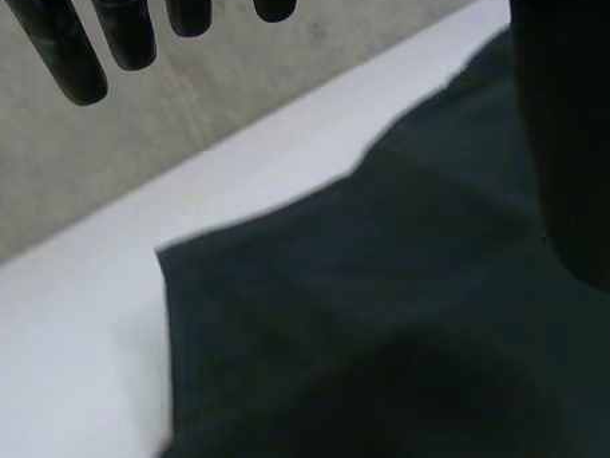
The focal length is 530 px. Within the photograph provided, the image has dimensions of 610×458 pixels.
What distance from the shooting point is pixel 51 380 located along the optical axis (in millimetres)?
329

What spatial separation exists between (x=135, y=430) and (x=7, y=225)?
0.409m

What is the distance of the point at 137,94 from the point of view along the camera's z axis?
23.80 inches

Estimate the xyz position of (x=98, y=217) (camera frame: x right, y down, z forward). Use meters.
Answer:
(-0.237, -0.013, 0.594)

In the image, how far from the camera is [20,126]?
0.554 metres

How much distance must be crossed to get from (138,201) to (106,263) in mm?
138

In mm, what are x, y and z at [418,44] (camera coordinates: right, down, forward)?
(153, -250, 712)

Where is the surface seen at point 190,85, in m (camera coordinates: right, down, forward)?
(-0.139, -0.175, 0.632)

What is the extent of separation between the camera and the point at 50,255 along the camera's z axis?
0.546 metres

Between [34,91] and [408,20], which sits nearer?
[34,91]

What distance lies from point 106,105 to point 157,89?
0.204 feet

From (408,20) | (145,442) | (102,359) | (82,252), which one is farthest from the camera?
(408,20)

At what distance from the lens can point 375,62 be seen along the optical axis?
0.723 metres

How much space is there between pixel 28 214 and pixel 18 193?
0.087ft

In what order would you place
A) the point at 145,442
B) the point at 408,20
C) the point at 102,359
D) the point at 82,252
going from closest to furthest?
the point at 145,442, the point at 102,359, the point at 82,252, the point at 408,20

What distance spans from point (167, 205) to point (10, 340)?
0.649 ft

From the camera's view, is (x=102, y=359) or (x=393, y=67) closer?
(x=102, y=359)

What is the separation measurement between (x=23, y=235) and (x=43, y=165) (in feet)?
0.271

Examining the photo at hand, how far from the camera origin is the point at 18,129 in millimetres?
553

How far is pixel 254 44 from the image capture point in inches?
25.96

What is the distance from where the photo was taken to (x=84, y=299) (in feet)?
1.373

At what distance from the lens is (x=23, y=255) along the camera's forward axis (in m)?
0.580
